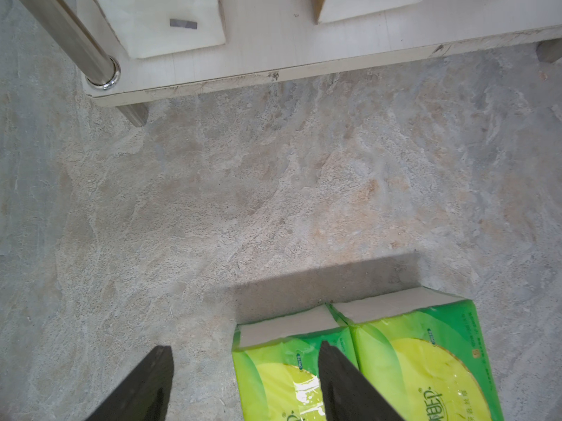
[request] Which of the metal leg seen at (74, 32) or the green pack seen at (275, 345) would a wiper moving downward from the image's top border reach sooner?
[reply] the metal leg
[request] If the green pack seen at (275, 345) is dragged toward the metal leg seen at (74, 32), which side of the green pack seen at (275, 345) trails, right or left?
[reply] right
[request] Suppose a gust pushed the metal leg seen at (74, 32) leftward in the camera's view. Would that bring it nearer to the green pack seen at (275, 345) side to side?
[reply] no
